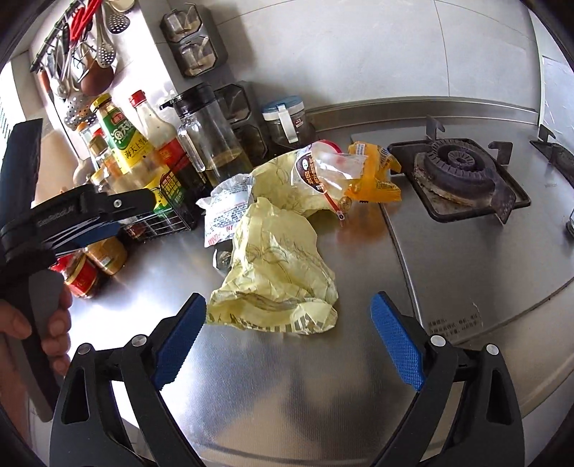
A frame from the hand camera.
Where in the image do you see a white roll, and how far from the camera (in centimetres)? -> No white roll in view, so I can't say.
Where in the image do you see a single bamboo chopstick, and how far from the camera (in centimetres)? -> I can't tell, because I don't see any single bamboo chopstick.
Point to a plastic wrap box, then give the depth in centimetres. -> This photo doesn't show any plastic wrap box.
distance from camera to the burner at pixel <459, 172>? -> 20 cm, roughly.
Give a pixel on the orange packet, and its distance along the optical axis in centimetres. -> <377, 172>, 22 cm
